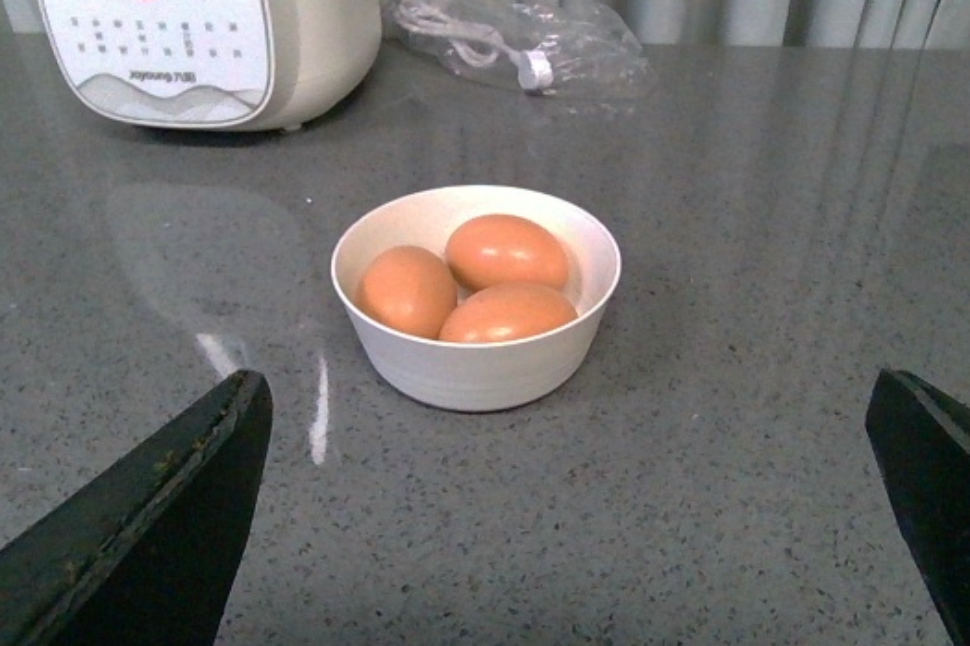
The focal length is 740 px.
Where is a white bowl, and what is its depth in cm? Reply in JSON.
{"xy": [443, 374], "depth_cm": 26.9}
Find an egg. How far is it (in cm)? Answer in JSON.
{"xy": [406, 291], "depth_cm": 29.2}
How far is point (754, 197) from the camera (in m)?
0.445
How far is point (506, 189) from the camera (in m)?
0.346
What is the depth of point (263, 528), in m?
0.242
